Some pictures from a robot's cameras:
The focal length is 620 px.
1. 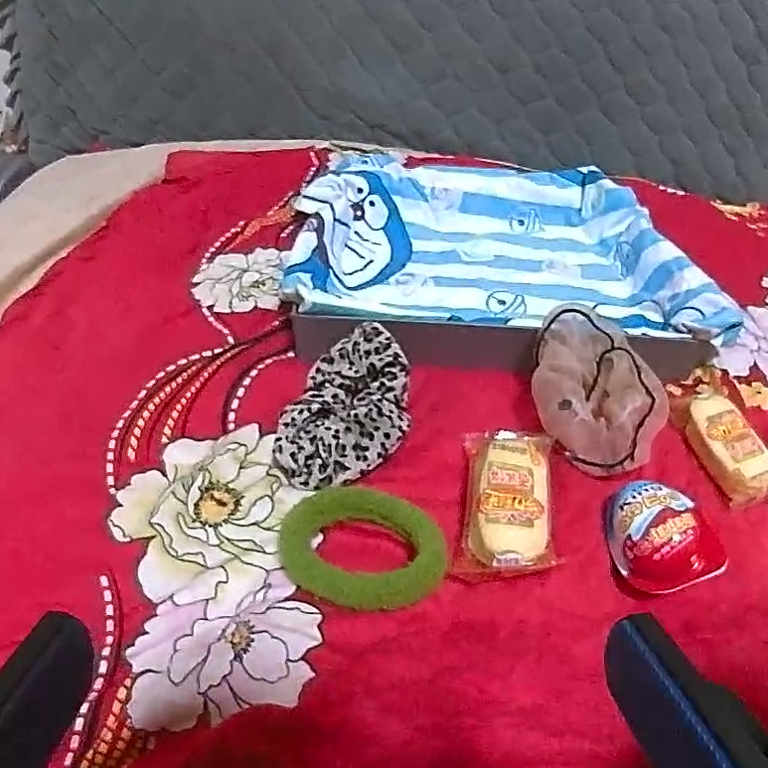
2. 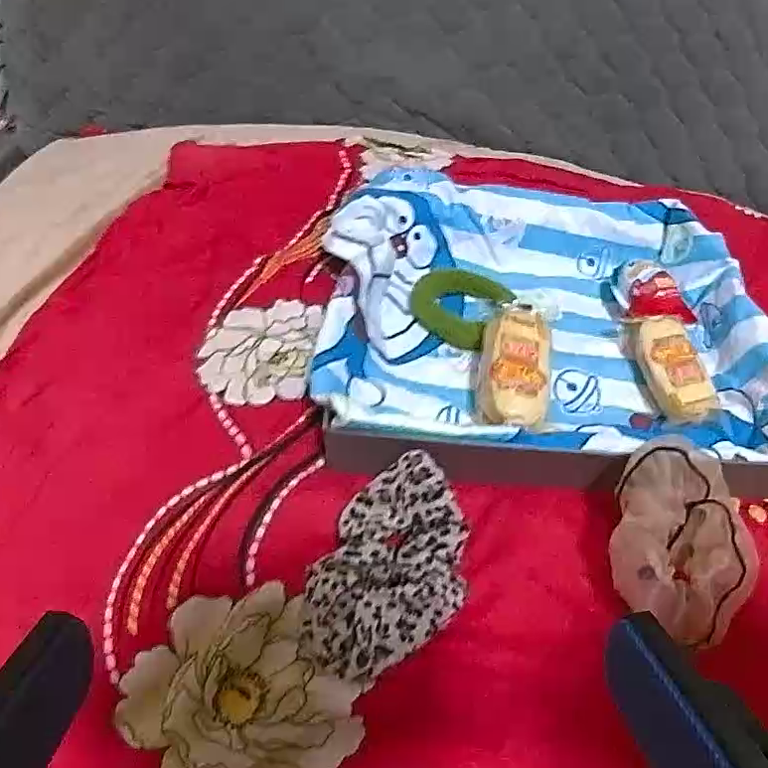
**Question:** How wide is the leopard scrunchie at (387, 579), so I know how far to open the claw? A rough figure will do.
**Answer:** 102 mm

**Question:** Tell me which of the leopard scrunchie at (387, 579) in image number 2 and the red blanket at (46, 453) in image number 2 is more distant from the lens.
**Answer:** the red blanket

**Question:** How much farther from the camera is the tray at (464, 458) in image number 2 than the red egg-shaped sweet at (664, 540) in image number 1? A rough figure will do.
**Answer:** 59 mm

